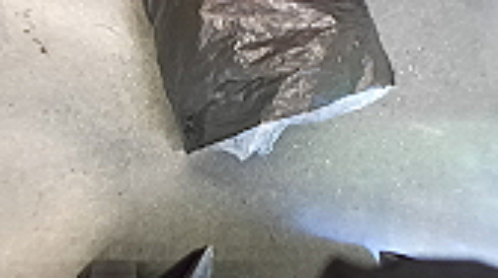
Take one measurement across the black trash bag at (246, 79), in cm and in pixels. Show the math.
Real size ≈ 26.2 cm
Opposite edges: (164, 79), (392, 79)
Size in the image = 392 − 164 = 228 px
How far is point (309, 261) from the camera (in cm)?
54.4
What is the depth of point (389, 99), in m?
0.651
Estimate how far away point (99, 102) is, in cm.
37.9
